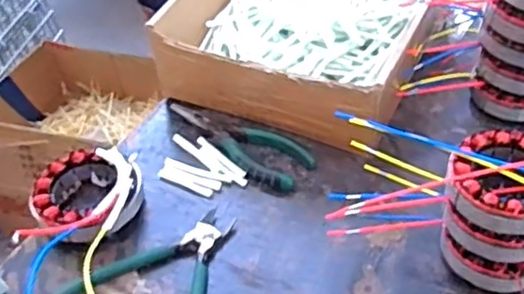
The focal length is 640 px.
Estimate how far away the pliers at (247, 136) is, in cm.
61.5
